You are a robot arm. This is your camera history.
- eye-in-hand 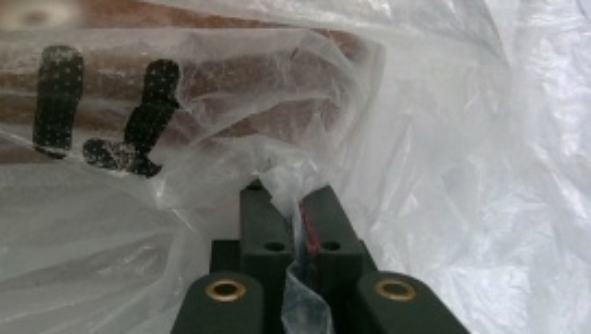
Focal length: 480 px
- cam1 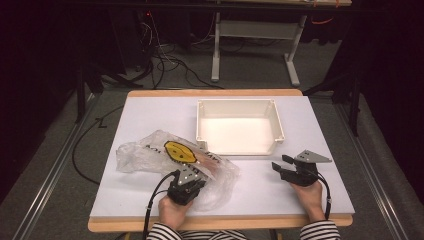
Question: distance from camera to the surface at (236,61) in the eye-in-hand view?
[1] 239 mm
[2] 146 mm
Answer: 2

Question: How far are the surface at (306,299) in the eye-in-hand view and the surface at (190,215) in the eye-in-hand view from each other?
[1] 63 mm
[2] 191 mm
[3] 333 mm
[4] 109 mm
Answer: 1

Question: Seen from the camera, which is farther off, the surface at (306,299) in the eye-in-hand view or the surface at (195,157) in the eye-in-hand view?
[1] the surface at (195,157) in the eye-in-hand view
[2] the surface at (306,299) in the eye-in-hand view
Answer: 1

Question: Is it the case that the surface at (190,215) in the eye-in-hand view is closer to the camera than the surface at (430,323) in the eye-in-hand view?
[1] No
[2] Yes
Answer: 1

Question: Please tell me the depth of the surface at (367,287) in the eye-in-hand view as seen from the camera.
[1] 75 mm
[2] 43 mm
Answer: 1

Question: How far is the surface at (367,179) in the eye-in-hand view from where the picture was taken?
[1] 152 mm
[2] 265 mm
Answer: 1

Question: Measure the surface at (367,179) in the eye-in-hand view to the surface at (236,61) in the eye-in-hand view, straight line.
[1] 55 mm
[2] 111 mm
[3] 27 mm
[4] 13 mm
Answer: 1

